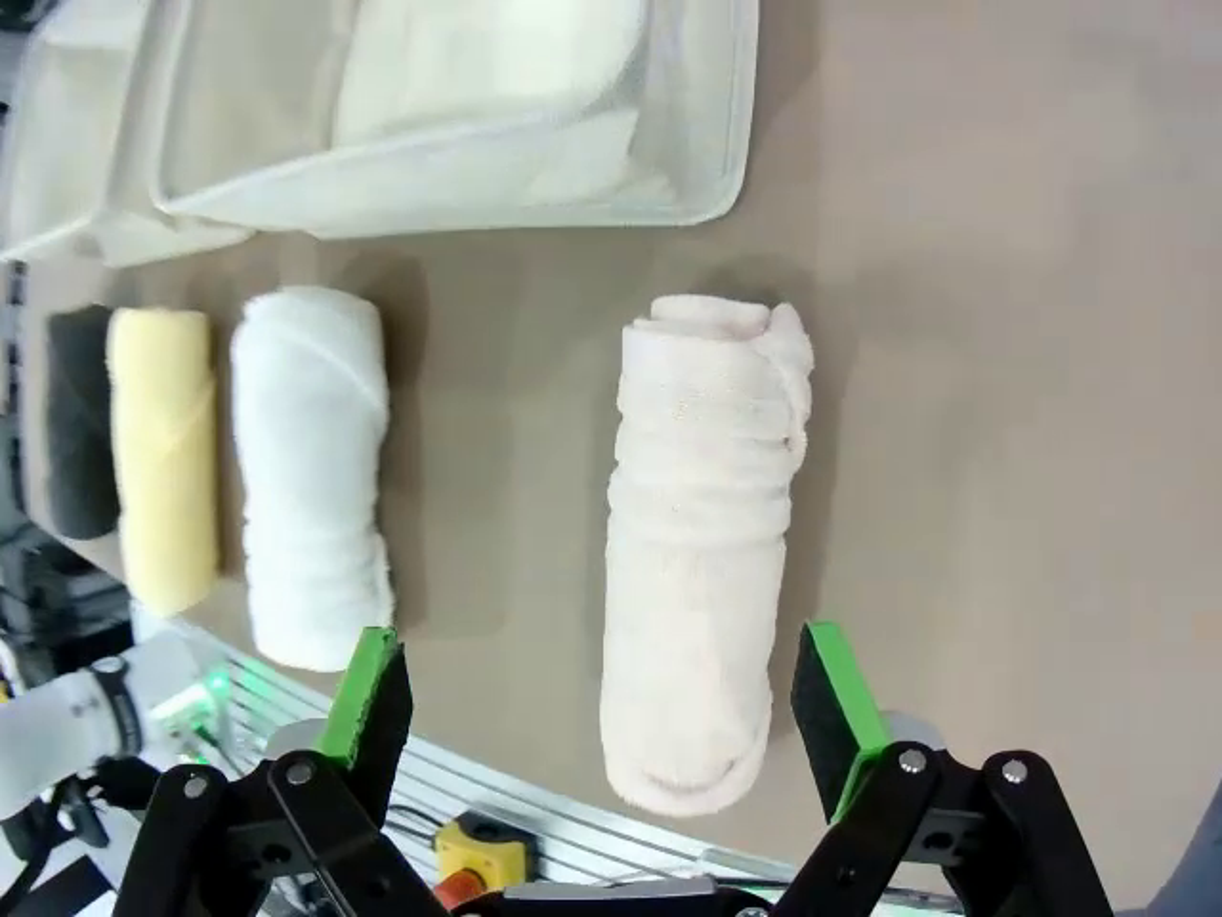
<question>Does the white towel at pixel (x=715, y=383) measure wider than 6.5 inches across? True or false?</question>
<answer>False</answer>
<question>What's the camera's distance to the roll at pixel (x=83, y=495)?</question>
<answer>19.2 inches</answer>
<question>How far off is the white towel at pixel (x=715, y=383) from the yellow towel at pixel (x=159, y=348)?</question>
<answer>15.1 inches</answer>
<question>which is nearer, the yellow towel at pixel (x=159, y=348) or the white towel at pixel (x=715, y=383)</question>
<answer>The white towel</answer>
